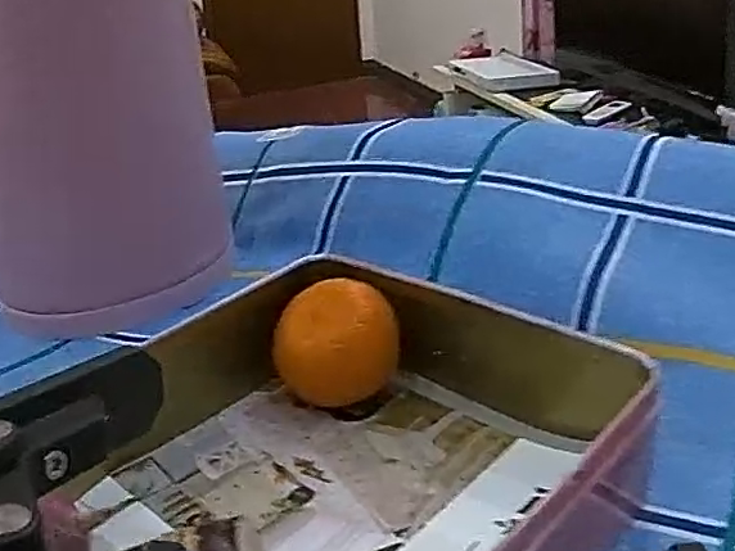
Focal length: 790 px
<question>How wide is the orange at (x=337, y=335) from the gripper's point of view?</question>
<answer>Approx. 4.6cm</answer>
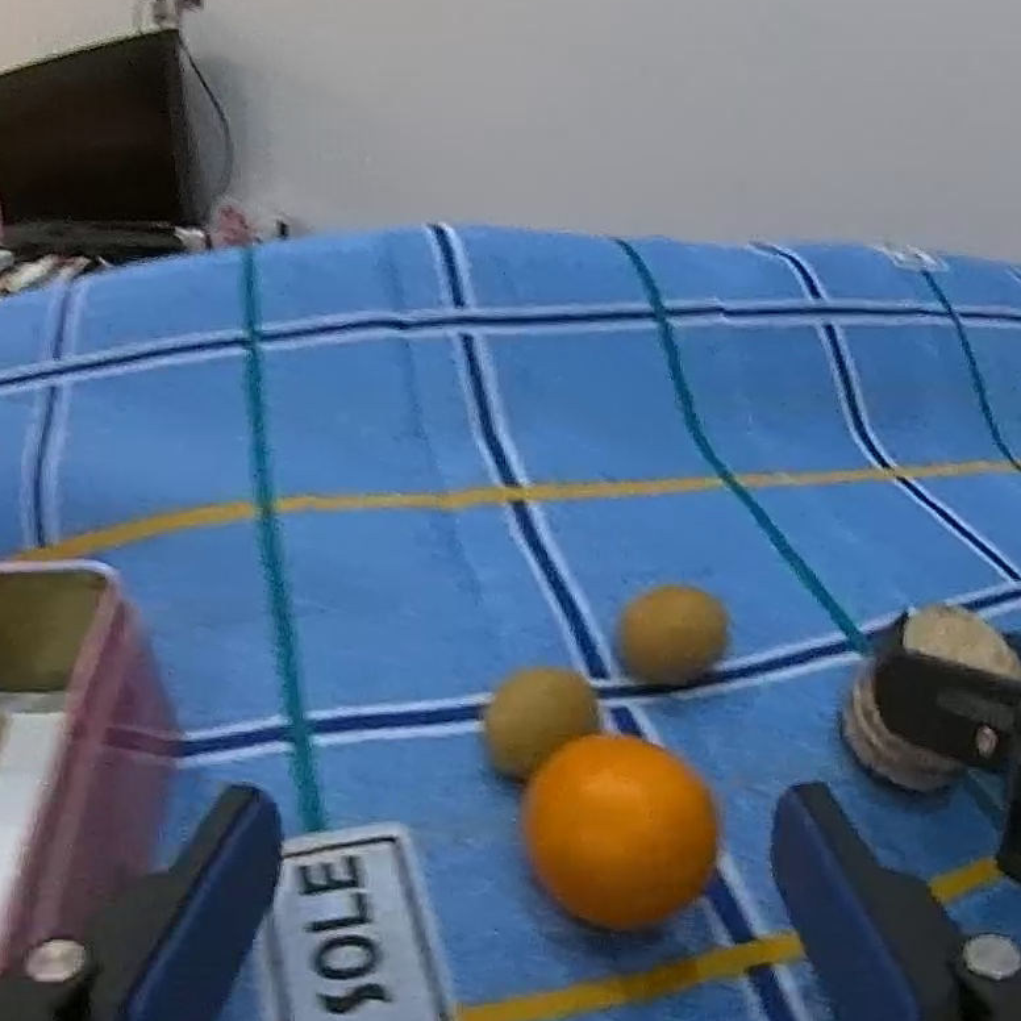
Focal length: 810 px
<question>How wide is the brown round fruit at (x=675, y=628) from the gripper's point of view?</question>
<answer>Approx. 2.9cm</answer>
